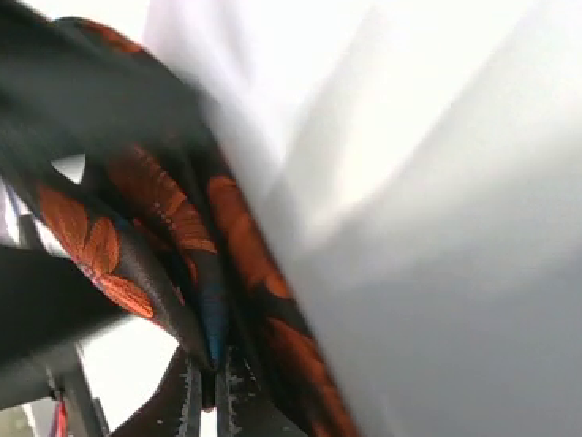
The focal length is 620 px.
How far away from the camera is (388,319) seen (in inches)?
4.55

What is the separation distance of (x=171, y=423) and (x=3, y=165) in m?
0.055

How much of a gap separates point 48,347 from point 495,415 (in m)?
0.116

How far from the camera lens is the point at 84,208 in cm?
14.3

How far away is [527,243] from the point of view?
0.288ft

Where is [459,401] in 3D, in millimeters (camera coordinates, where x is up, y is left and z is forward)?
(-30, -27, 103)

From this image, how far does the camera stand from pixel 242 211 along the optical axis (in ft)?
0.498

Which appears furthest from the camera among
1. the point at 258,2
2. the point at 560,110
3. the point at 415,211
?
the point at 258,2

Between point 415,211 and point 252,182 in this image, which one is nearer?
point 415,211

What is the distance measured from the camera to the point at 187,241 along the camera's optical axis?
0.145 metres

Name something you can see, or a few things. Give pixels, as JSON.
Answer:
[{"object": "tie", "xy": [181, 265]}]

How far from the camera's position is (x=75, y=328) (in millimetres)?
166

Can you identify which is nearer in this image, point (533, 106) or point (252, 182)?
point (533, 106)

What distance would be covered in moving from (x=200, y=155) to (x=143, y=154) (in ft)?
0.048

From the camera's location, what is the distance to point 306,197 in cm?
13.2

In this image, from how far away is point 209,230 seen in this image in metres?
0.151

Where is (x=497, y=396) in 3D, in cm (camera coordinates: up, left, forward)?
(-2.7, -3.1, 9.6)

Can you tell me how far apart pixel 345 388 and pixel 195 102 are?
7.0cm
